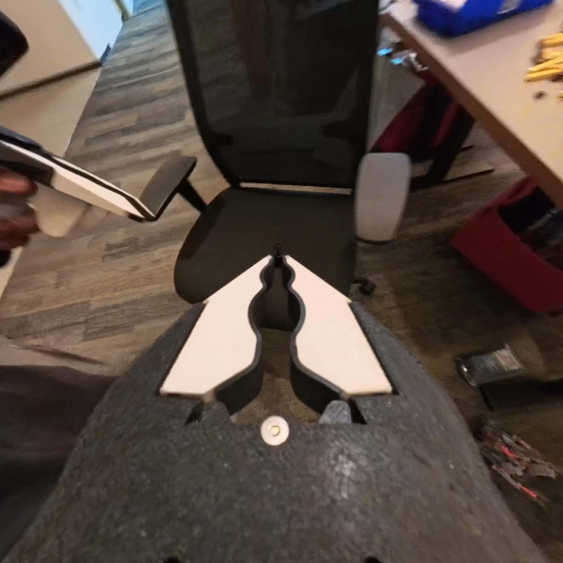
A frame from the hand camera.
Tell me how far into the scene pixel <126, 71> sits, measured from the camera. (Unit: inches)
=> 112
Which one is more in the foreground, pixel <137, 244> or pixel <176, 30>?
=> pixel <176, 30>
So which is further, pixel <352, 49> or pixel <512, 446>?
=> pixel <512, 446>
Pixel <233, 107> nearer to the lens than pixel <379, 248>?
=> yep
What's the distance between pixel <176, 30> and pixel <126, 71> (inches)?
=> 134
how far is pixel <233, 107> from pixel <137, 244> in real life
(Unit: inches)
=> 47
